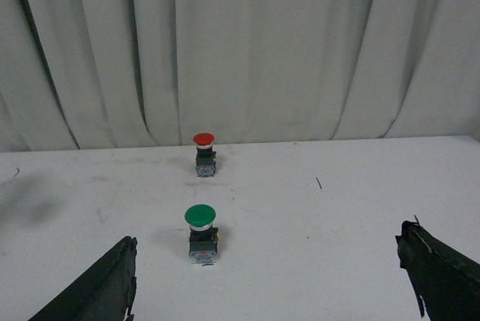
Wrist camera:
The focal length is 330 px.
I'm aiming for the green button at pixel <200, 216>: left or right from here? left
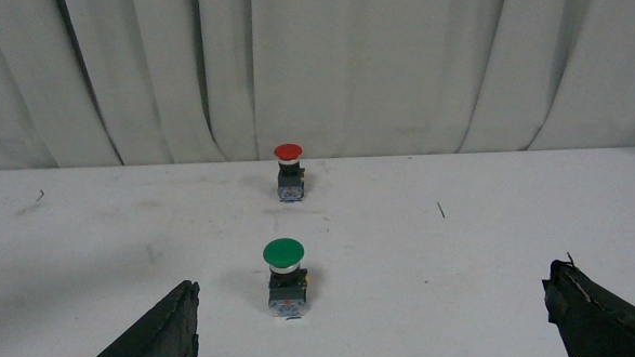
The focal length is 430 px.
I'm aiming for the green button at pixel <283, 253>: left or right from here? left
